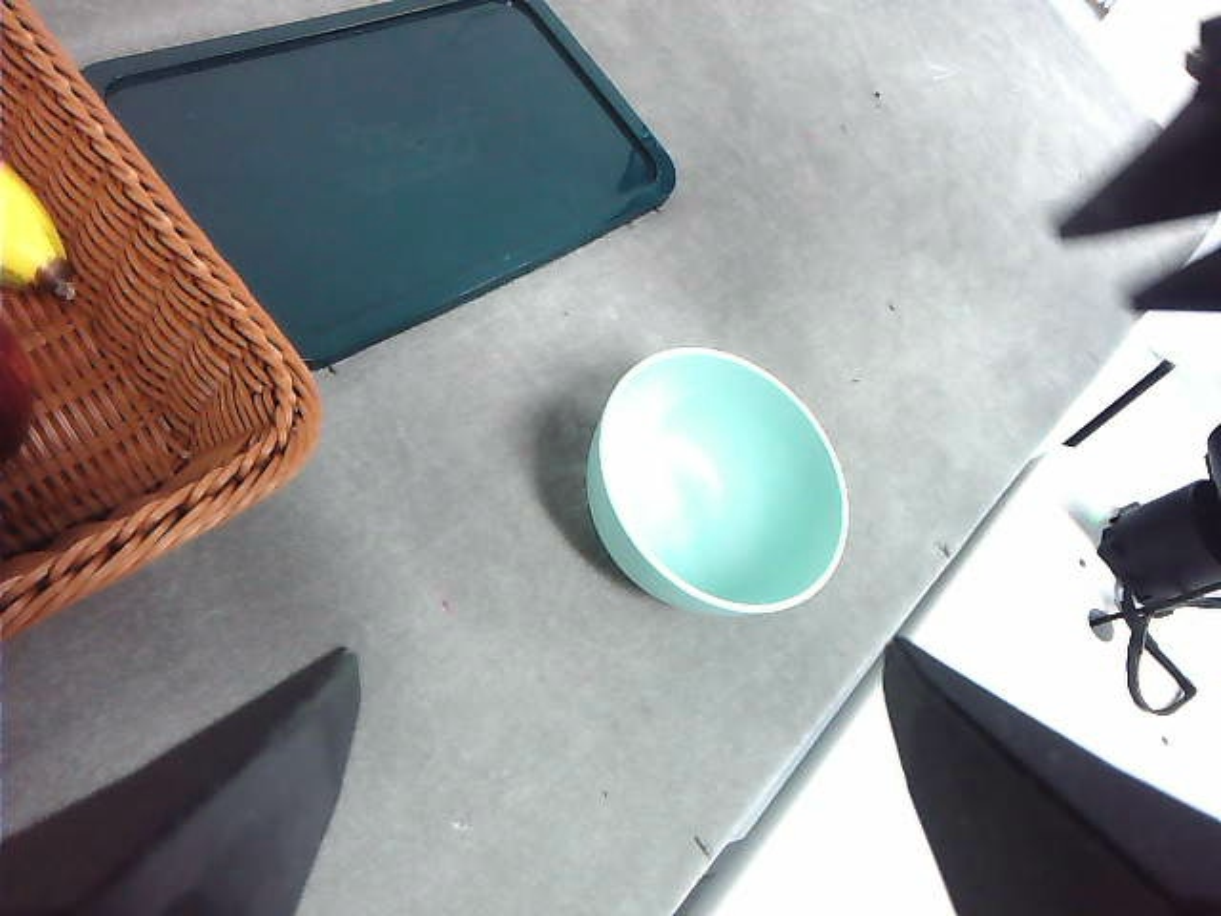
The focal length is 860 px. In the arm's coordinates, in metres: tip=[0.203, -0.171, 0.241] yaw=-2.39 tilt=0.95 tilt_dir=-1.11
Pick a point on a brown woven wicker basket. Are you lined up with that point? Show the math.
Brown woven wicker basket: pixel (176, 411)
Spot straight below the gripper: (392, 854)
Offset right in the picture ≈ -0.100 m
Offset up in the picture ≈ 0.140 m
Picture right, in the arm's axes = (cos(yaw), sin(yaw)) = (cos(-2.39), sin(-2.39)) = (-0.731, -0.683)
Picture up, in the arm's axes = (-sin(yaw), cos(yaw)) = (0.683, -0.731)
Move = offset right × picture right + offset up × picture up = -0.100 × (-0.731, -0.683) + 0.140 × (0.683, -0.731) = (0.169, -0.034) m
New position = tip + move = (0.203, -0.171) + (0.169, -0.034) = (0.372, -0.205) m
Length of the move = √(0.169² + (-0.034)²) = 0.172 m
Lined up (within 0.02 m)? 0.172 ≥ 0.02, so no
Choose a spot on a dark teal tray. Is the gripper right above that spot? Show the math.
Dark teal tray: pixel (384, 161)
Spot straight below the gripper: (392, 854)
Offset right in the picture ≈ -0.048 m
Offset up in the picture ≈ 0.298 m
Picture right, in the arm's axes = (cos(yaw), sin(yaw)) = (cos(-2.39), sin(-2.39)) = (-0.731, -0.683)
Picture up, in the arm's axes = (-sin(yaw), cos(yaw)) = (0.683, -0.731)
Move = offset right × picture right + offset up × picture up = -0.048 × (-0.731, -0.683) + 0.298 × (0.683, -0.731) = (0.239, -0.185) m
New position = tip + move = (0.203, -0.171) + (0.239, -0.185) = (0.442, -0.356) m
Length of the move = √(0.239² + (-0.185)²) = 0.302 m
Lined up (within 0.02 m)? 0.302 ≥ 0.02, so no
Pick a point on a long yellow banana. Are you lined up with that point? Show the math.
Long yellow banana: pixel (31, 247)
Spot straight below the gripper: (392, 854)
Offset right in the picture ≈ -0.150 m
Offset up in the picture ≈ 0.170 m
Picture right, in the arm's axes = (cos(yaw), sin(yaw)) = (cos(-2.39), sin(-2.39)) = (-0.731, -0.683)
Picture up, in the arm's axes = (-sin(yaw), cos(yaw)) = (0.683, -0.731)
Move = offset right × picture right + offset up × picture up = -0.150 × (-0.731, -0.683) + 0.170 × (0.683, -0.731) = (0.226, -0.022) m
New position = tip + move = (0.203, -0.171) + (0.226, -0.022) = (0.429, -0.193) m
Length of the move = √(0.226² + (-0.022)²) = 0.227 m
Lined up (within 0.02 m)? 0.227 ≥ 0.02, so no
